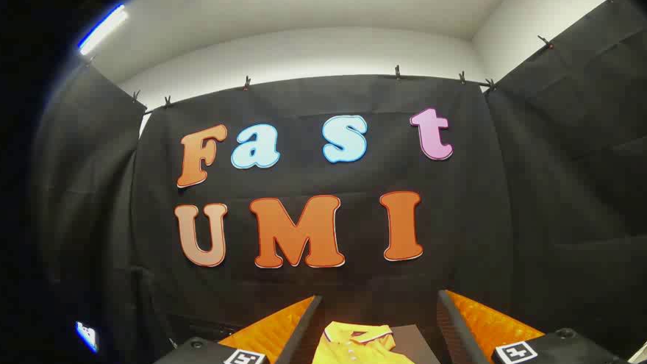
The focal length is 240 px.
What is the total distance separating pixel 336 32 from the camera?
236.3cm

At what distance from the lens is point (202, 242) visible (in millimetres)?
1060

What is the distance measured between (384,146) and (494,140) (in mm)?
671

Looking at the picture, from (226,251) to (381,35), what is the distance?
9.500ft

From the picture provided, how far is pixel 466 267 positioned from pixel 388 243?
1.317 ft

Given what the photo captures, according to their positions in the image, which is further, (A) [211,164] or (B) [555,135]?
(A) [211,164]

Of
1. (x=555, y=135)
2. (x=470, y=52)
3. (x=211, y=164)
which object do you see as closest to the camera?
(x=555, y=135)

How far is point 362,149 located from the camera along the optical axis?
1.136 meters

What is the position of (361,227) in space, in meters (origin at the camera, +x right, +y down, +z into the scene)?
(0.156, 0.220, 0.990)

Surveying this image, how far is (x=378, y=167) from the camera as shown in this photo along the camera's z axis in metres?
1.084

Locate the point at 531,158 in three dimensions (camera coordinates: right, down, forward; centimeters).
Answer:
(103.7, -17.0, 88.4)

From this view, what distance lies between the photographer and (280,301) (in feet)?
3.016

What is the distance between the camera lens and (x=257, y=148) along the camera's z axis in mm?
1198

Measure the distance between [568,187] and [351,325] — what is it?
3.609ft

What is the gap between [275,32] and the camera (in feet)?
8.046

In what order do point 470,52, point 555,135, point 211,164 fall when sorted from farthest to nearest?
point 470,52 > point 211,164 > point 555,135

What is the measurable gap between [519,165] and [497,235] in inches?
18.30

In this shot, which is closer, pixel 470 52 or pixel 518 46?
pixel 518 46

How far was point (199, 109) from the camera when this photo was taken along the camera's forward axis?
4.466 ft

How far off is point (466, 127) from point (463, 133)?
5.4cm

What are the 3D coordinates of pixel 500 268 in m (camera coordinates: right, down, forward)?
(0.843, 0.482, 0.862)

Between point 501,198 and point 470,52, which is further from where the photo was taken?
point 470,52

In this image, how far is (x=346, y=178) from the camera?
108.1 cm
